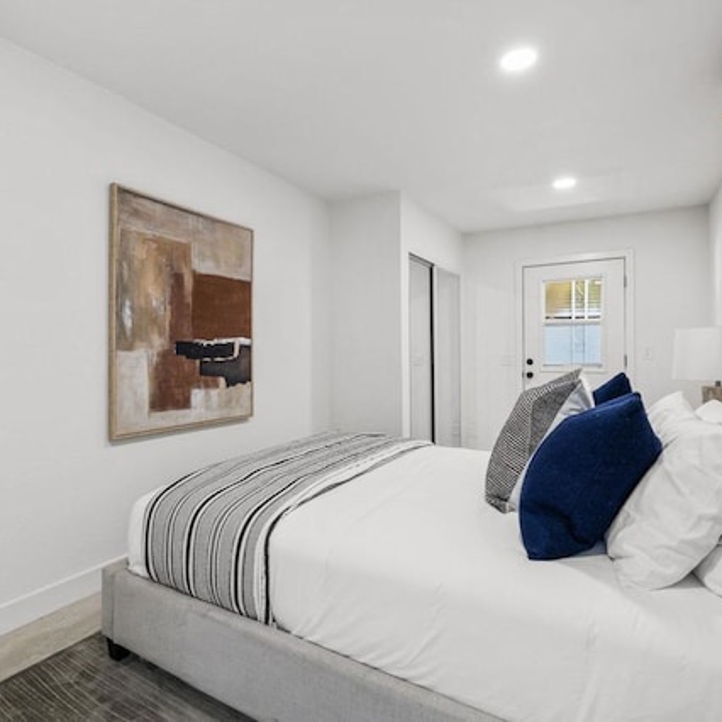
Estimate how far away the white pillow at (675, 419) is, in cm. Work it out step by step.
Opposite edges: (653, 431), (694, 408)
True span ≈ 15.9 cm
Span in the image = √((694 − 653)² + (431 − 408)²) = 47 px
Focal length ≈ 510 px
Depth = focal length × true span / span in the image = 510 × 15.9 / 47 = 172.5 cm
